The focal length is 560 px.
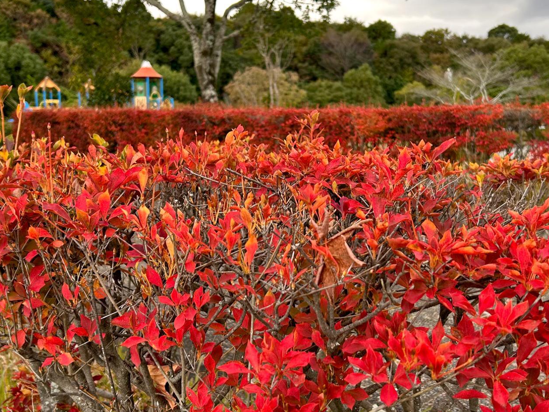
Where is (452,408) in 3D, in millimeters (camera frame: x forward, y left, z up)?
(2540, -824, -935)

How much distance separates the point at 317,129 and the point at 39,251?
790cm

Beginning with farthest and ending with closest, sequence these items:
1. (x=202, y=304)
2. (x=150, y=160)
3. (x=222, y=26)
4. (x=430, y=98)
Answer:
(x=430, y=98) > (x=222, y=26) > (x=150, y=160) > (x=202, y=304)

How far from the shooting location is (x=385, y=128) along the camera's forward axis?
9.56 meters

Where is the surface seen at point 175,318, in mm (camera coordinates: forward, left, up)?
(1344, 237, -271)

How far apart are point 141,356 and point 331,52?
46.5 metres

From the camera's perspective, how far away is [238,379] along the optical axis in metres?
1.48

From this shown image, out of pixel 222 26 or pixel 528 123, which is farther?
pixel 222 26

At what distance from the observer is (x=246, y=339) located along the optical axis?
142 cm

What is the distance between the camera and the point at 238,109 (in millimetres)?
10750

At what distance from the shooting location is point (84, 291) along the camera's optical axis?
61.0 inches

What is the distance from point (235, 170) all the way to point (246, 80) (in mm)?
33611

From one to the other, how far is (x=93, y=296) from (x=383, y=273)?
2.47ft

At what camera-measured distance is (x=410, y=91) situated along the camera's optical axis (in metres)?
37.4

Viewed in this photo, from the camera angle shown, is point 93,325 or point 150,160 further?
point 150,160

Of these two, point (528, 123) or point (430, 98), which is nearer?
point (528, 123)

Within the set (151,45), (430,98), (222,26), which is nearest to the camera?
(222,26)

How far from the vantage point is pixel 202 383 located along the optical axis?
1.32 m

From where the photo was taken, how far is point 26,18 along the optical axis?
163 ft

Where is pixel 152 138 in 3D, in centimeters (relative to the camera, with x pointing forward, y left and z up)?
(1072, 232, 127)

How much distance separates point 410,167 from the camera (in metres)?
1.61

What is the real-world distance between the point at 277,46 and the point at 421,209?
35.7m

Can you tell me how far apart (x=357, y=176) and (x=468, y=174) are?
0.97m
